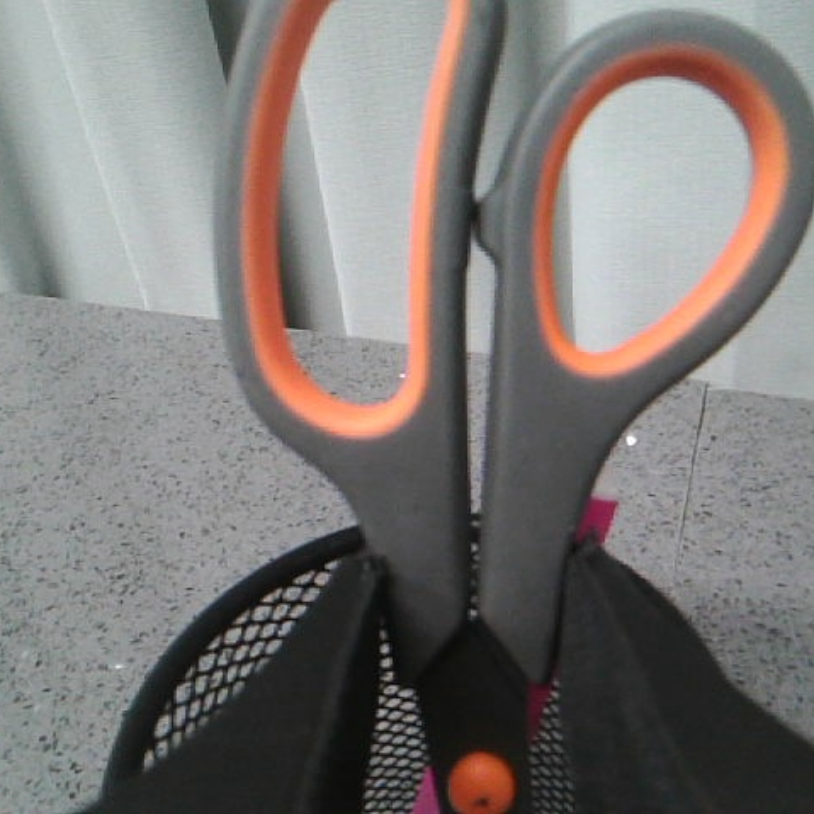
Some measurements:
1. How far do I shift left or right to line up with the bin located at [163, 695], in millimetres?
46 left
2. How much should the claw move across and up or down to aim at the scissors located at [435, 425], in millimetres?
5 left, then 33 up
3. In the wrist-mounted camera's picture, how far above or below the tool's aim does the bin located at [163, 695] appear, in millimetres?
15 down
